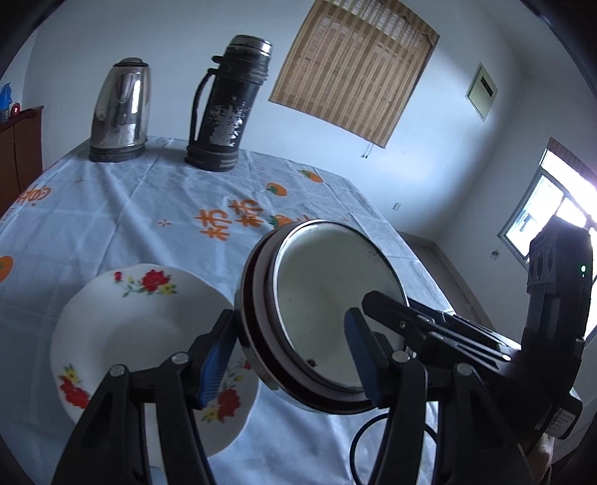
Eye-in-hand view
* **the orange-printed tablecloth seen at (x=112, y=224) camera range:** 25.5 centimetres
* **the white flowered plate seen at (x=123, y=325) camera range:** 15.9 centimetres
* **point (x=236, y=319) camera range:** 10.5 centimetres
* **point (x=475, y=170) camera range:** 224.1 centimetres
* **point (x=311, y=303) camera range:** 16.2 centimetres
